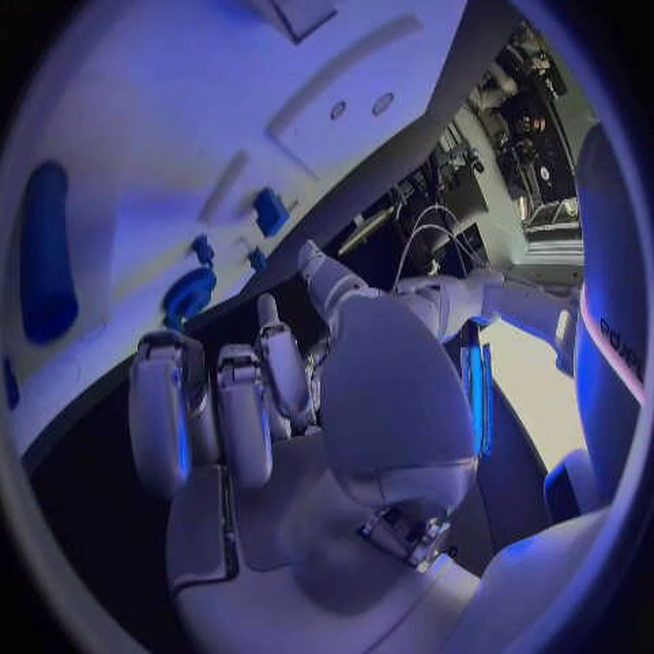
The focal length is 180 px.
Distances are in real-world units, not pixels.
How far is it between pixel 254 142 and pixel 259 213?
5.1 centimetres

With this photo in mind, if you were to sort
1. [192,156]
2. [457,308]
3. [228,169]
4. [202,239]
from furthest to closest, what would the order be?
[457,308] → [202,239] → [228,169] → [192,156]

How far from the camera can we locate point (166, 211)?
0.073m

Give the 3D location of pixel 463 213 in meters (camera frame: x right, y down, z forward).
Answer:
(1.056, -0.680, 1.025)

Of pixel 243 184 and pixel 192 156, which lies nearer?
pixel 192 156

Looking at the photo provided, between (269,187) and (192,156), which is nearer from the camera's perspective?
(192,156)

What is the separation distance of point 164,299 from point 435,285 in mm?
368

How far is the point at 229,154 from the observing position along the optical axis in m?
0.077

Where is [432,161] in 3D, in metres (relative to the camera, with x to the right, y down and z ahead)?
(0.371, -0.445, 0.454)

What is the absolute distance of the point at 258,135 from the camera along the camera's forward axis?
0.079 m

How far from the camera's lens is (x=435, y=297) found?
0.869 ft

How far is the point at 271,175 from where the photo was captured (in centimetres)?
11.5

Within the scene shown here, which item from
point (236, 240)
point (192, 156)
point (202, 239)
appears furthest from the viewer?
point (236, 240)

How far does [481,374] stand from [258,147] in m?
0.866

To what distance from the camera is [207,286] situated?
0.163 metres

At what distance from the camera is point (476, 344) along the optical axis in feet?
1.962

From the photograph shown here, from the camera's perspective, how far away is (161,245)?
8.9cm

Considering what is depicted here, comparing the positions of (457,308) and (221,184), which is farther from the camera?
(457,308)

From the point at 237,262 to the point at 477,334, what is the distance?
84.5 centimetres

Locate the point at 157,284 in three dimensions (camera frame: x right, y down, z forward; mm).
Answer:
(-133, -28, 114)

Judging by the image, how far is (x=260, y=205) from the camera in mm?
127

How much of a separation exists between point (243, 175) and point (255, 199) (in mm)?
33
